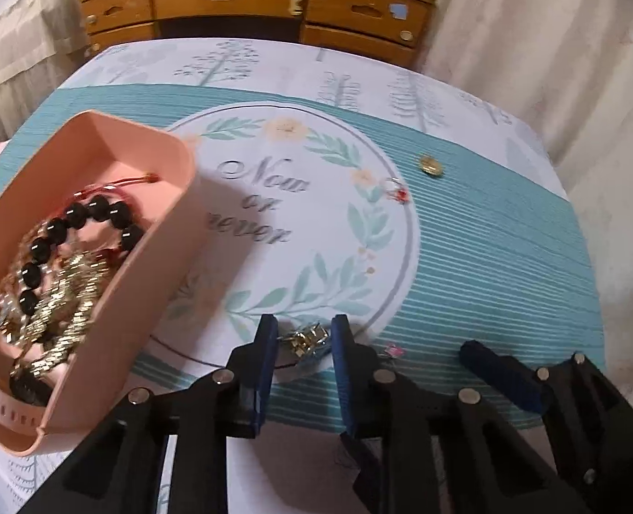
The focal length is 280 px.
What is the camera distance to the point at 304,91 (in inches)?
9.21

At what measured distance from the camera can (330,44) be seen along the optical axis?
0.716 m

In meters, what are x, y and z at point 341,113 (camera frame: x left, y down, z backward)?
(-0.023, -0.124, -0.224)

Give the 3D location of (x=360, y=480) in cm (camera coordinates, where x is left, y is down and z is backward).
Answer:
(-2.2, 10.7, -10.3)

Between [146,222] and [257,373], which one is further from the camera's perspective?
[146,222]

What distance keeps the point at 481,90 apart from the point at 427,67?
10.81 inches

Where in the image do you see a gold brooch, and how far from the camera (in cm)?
(306,339), 13.1 cm

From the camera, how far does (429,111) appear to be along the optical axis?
254 millimetres

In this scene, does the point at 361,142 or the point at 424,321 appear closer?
the point at 424,321

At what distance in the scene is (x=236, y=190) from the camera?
170mm

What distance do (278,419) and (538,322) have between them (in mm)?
190

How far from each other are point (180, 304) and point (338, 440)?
0.341 ft

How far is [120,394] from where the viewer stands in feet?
0.346

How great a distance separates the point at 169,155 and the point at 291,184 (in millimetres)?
79

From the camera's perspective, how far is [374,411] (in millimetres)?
71

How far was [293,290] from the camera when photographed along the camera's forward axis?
14.6 cm

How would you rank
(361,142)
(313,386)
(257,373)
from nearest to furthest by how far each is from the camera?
(257,373), (313,386), (361,142)

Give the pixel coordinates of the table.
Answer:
[497,251]

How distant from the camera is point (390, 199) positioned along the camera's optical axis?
0.184m
